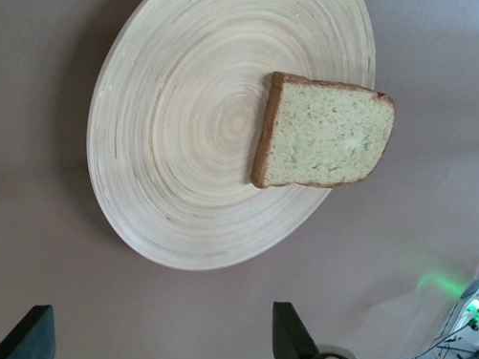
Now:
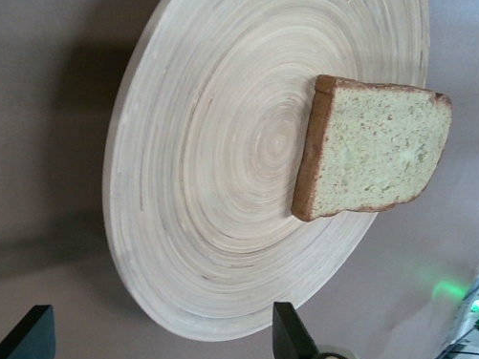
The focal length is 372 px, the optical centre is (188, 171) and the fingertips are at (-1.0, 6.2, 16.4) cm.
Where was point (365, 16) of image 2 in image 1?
[314, 27]
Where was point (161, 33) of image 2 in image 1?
[128, 37]
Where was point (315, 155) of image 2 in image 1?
[268, 135]
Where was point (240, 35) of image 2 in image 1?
[199, 39]
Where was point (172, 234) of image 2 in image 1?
[142, 180]
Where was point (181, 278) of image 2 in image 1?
[147, 214]
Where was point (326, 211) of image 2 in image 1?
[277, 182]
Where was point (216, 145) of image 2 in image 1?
[181, 120]
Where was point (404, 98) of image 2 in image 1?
[348, 95]
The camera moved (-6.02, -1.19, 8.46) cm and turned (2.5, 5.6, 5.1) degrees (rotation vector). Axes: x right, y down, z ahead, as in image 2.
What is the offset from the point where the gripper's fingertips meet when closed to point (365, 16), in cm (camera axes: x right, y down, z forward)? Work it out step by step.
Same point in image 1: (314, 27)
Lens distortion: small
Without the rotation = (314, 27) rotated by (-2.5, -5.6, -5.1) degrees = (261, 40)
Shift in x = 261 − 365 = -104 px
Pixels from centre = 261 − 188 = 73 px
Depth = (focal length × move right − pixels from centre × move ahead) / shift = (372 × (-6.02) − 73 × 8.46) / (-104) = (-2239.44 − 617.58) / (-104) = -2857.02 / (-104) = 27.5 cm
Right of the camera ≈ 13.3 cm
Down from the camera ≈ -11.6 cm
From the fingertips = (right, down, depth) − fingertips = (13.3, -11.6, 27.5) − (-1.0, 6.2, 16.4) = (14.3, -17.8, 11.1) cm
Is that point where the fingertips would close? no
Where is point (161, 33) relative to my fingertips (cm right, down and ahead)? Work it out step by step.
Same point in image 1: (128, 37)
Lens distortion: small
Without the rotation = (128, 37) rotated by (-2.5, -5.6, -5.1) degrees = (80, 60)
Shift in x = 80 − 161 = -81 px
Pixels from centre = 80 − 188 = -108 px
Depth = (focal length × move right − pixels from centre × move ahead) / shift = (372 × (-6.02) − (-108) × 8.46) / (-81) = (-2239.44 − (-913.68)) / (-81) = -1325.76 / (-81) = 16.4 cm
Right of the camera = (x − centre x) × depth / focal length = (161 − 188) × 16.4 / 372 = -1.2 cm
Down from the camera = (y − centre y) × depth / focal length = (33 − 171) × 16.4 / 372 = -6.1 cm
From the fingertips = (right, down, depth) − fingertips = (-1.2, -6.1, 16.4) − (-1.0, 6.2, 16.4) = (-0.2, -12.3, 0.0) cm
Is that point where the fingertips would close? no
